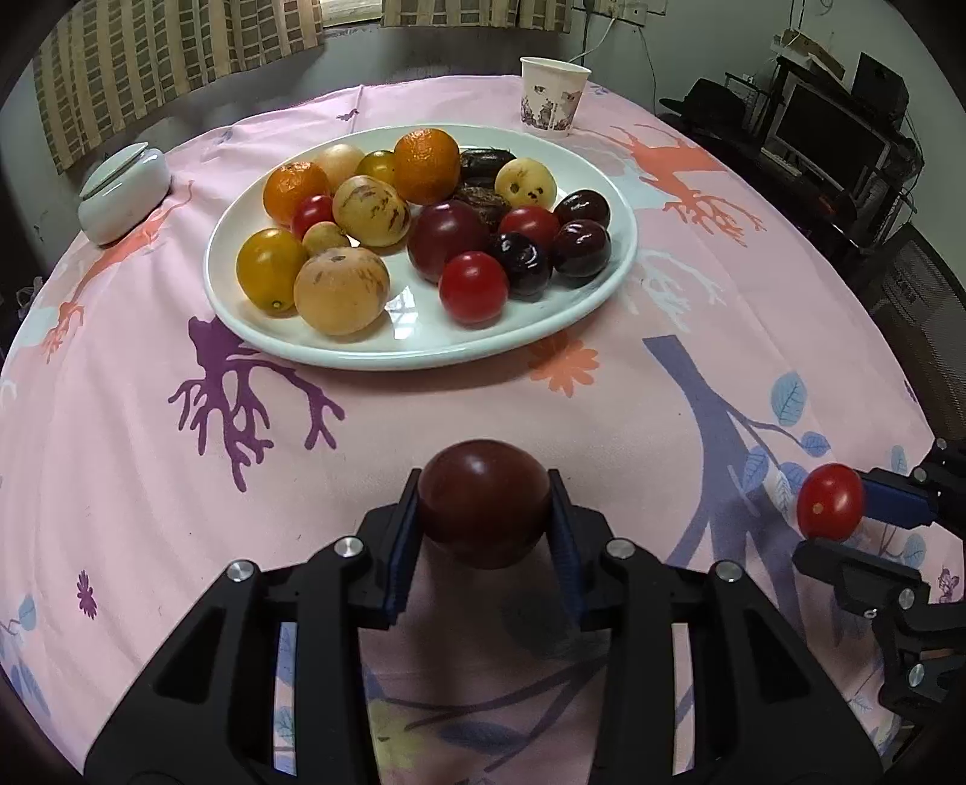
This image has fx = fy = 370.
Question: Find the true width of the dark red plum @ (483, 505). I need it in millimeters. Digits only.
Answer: 37

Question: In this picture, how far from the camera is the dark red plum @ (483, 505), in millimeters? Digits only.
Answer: 93

